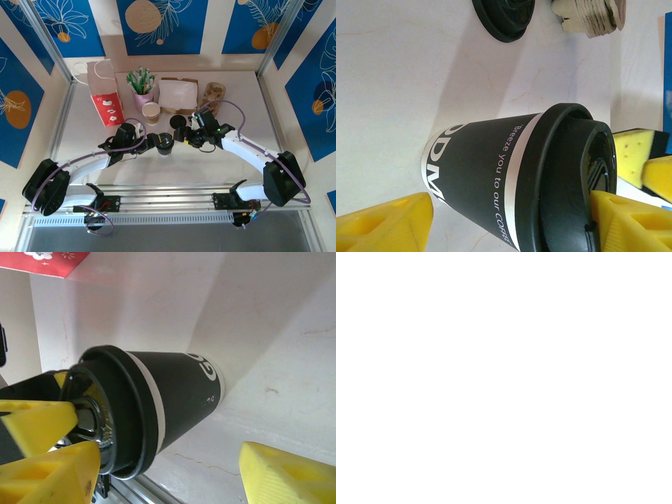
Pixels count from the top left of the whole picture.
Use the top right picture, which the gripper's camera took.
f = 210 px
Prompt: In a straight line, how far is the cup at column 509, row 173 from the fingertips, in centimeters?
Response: 1.6cm

